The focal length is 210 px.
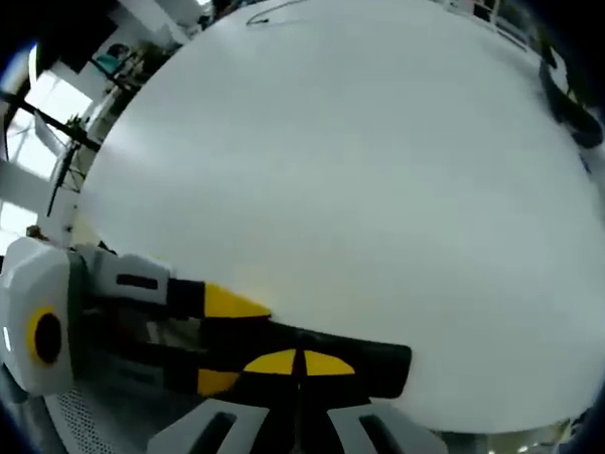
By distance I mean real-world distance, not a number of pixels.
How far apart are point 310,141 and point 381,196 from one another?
0.082 m

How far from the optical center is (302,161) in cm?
17.9

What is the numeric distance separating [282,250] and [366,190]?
0.079m

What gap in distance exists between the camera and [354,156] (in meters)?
0.168

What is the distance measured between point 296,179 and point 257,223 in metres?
0.049

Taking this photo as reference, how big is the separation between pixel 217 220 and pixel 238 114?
0.141 metres

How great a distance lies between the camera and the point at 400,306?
0.126 meters

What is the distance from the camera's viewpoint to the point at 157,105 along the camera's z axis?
33.5 cm

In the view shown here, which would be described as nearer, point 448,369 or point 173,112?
point 448,369

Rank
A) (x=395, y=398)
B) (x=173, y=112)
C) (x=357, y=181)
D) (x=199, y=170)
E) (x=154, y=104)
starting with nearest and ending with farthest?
(x=395, y=398) < (x=357, y=181) < (x=199, y=170) < (x=173, y=112) < (x=154, y=104)

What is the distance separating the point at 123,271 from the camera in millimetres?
86

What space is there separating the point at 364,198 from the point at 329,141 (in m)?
0.064

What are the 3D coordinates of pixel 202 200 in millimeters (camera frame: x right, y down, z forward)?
(-99, -28, 194)

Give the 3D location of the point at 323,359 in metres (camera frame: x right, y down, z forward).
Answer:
(0.010, 0.063, 0.086)

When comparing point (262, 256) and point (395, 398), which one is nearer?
point (395, 398)

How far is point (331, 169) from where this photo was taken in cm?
17.0

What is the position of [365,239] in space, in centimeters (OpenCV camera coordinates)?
(4.5, 0.8, 14.6)

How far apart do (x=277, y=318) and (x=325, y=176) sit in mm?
116

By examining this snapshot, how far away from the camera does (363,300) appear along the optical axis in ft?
0.438

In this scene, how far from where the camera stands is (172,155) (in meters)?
0.238

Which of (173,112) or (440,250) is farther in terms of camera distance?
(173,112)

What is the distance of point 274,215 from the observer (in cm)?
16.9

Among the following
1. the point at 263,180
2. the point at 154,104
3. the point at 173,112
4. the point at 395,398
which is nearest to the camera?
the point at 395,398
